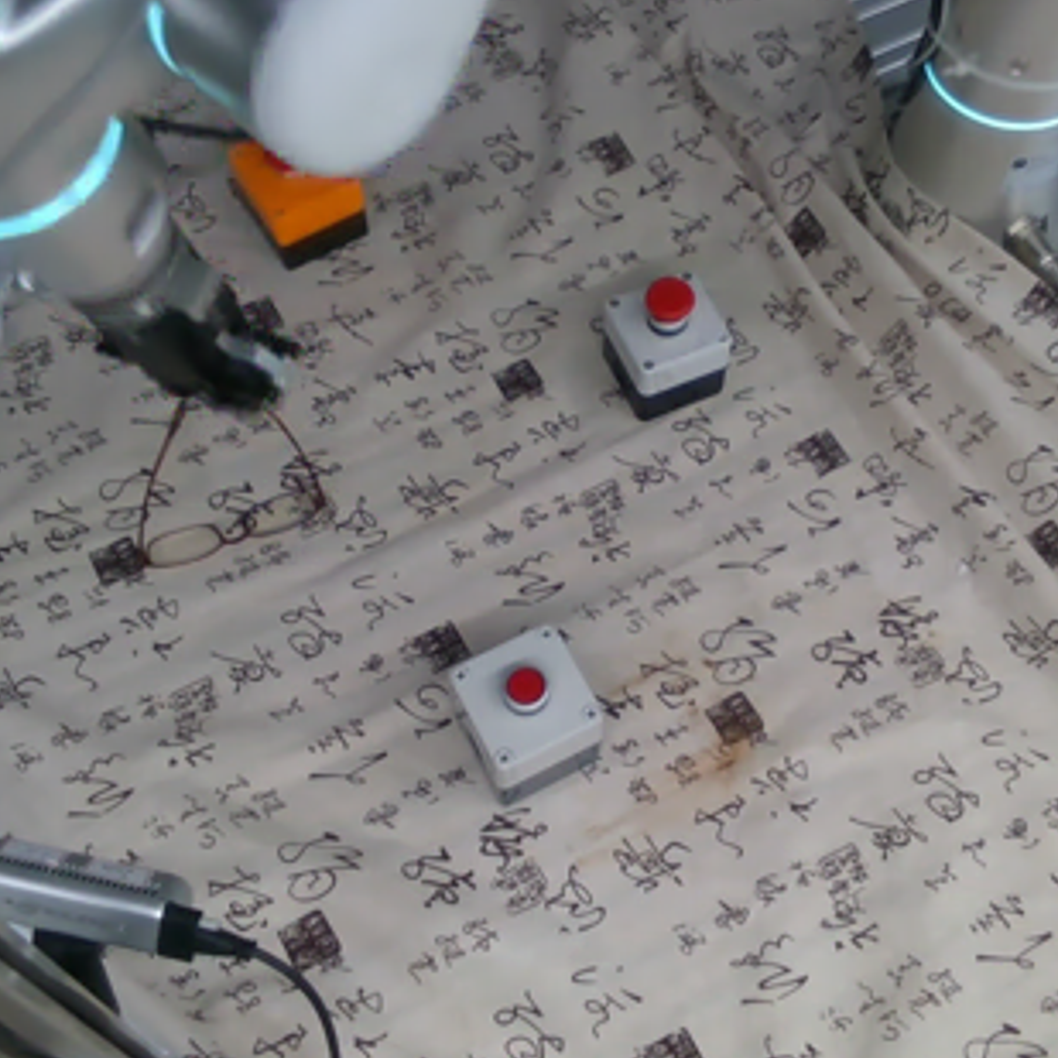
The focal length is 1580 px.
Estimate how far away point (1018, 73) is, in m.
1.03
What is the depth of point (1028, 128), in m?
1.08
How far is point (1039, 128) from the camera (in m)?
1.08
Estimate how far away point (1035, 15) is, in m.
0.99
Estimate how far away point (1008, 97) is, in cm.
105.5
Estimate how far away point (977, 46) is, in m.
1.03
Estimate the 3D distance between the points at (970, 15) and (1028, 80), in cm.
5.9
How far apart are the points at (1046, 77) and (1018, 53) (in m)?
0.03
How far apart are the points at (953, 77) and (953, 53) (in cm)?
1.8
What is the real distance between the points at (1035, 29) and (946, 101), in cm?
9.9
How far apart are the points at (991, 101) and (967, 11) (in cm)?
6.7
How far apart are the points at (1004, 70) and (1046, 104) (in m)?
0.04
